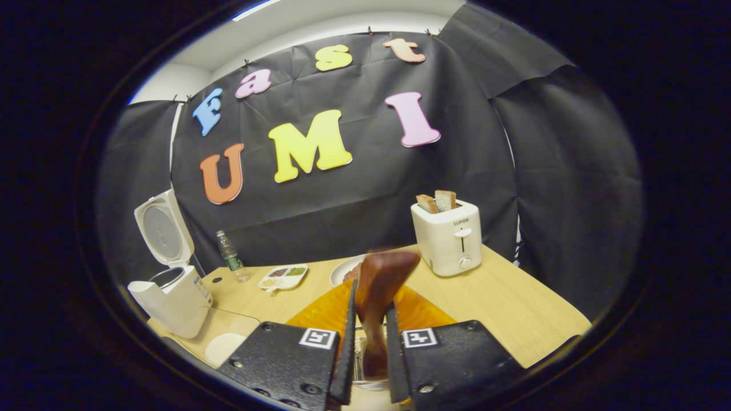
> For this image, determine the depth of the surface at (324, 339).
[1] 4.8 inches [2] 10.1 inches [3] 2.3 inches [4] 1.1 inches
3
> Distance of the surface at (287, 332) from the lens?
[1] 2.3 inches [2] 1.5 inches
1
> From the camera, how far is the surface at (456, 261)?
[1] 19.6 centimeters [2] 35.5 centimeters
2
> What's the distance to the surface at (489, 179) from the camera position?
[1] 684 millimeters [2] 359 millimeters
1
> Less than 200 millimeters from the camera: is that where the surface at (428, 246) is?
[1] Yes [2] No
2
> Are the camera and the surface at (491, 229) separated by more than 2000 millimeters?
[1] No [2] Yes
1
